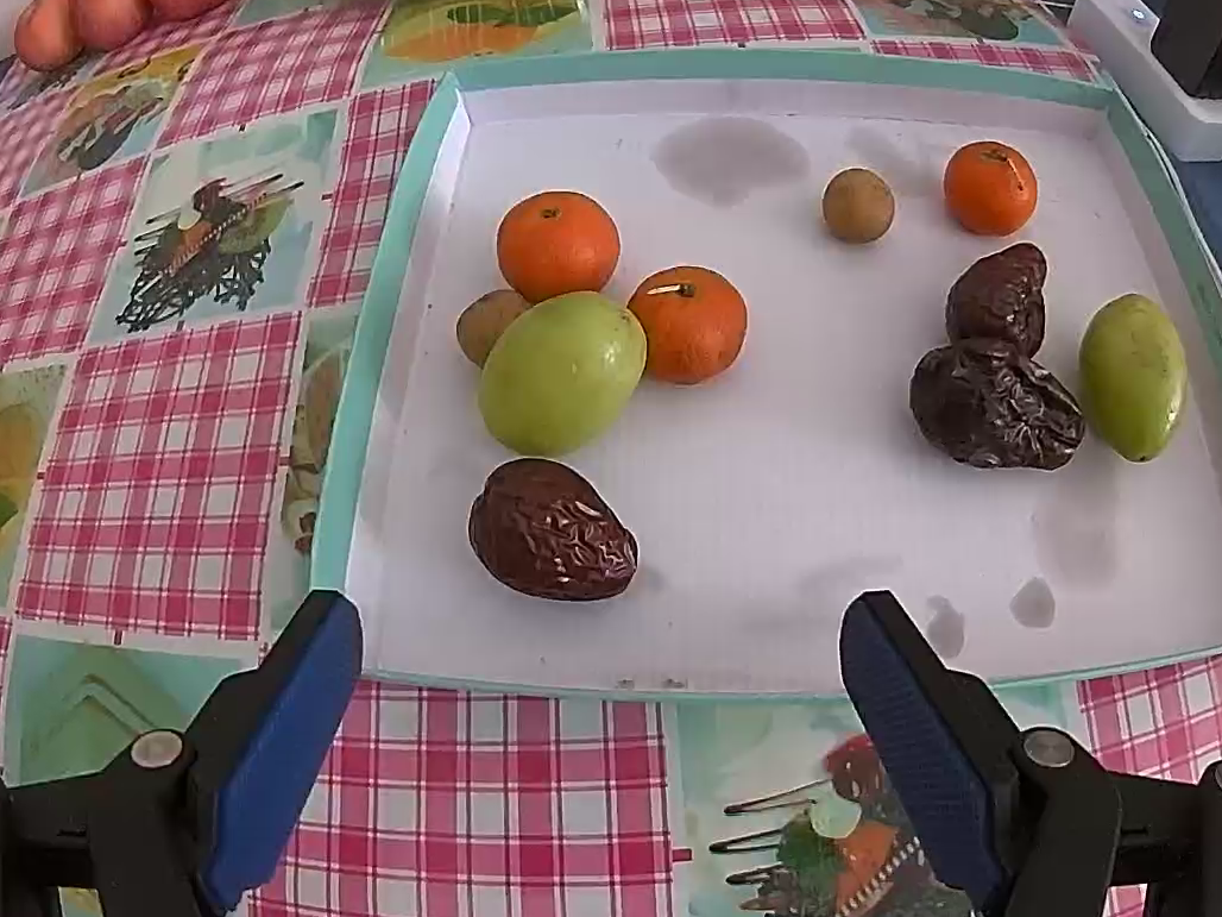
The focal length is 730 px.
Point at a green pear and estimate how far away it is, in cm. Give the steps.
Location: (562, 370)
Edge pixels: (512, 449), (606, 298)
Apparent size = sqrt((606 - 512)^2 + (449 - 298)^2) = 178 px
True size ≈ 4.9 cm
Depth = focal length * true size / apparent size = 730 * 4.9 / 178 = 20.1 cm
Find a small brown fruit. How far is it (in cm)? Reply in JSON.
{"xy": [860, 209], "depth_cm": 22.9}
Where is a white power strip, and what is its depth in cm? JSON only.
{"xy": [1110, 22], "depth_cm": 27.7}
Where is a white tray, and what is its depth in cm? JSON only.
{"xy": [780, 489], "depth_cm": 20.6}
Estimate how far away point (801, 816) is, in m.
0.165
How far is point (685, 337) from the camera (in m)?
0.204
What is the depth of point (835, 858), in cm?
15.8
